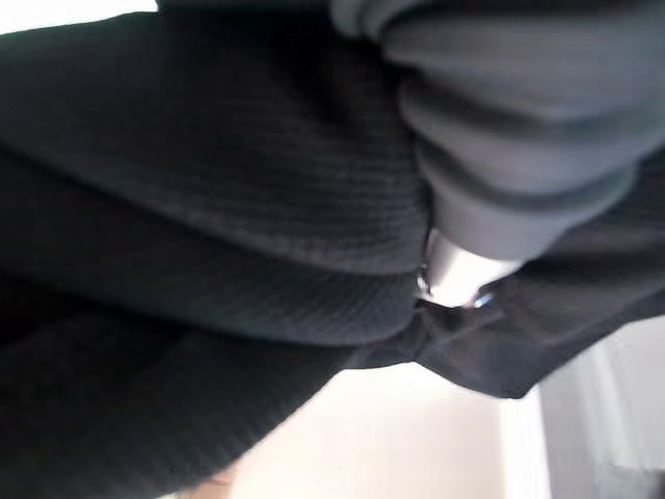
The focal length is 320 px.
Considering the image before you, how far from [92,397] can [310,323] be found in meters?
0.04

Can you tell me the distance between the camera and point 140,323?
62mm

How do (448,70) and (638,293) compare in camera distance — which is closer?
(448,70)

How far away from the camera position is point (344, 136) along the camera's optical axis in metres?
0.06

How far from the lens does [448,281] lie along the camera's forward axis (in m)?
0.09

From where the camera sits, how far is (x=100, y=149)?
5.3 centimetres

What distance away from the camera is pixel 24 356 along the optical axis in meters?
0.05

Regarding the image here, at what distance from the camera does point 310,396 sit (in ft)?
0.23

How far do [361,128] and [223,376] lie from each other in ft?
0.17

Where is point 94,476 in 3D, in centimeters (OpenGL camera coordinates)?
(-3.4, -2.9, -4.5)

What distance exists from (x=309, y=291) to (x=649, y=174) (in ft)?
0.24

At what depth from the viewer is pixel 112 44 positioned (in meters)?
0.06

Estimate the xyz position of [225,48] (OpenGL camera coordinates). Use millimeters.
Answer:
(-21, 41, -61)

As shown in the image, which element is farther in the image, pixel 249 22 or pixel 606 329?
pixel 606 329

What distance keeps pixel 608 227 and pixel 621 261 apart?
0.01 metres

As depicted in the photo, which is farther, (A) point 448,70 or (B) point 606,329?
(B) point 606,329

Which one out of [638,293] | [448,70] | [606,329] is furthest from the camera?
[606,329]

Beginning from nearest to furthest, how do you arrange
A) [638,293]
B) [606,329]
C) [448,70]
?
[448,70] → [638,293] → [606,329]

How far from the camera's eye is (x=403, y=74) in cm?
6.0

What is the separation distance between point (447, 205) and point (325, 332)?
3.6cm

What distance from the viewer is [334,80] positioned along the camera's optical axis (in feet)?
0.20

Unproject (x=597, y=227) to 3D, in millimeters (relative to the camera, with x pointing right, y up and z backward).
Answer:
(58, 9, -73)

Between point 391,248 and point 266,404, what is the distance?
0.128 ft
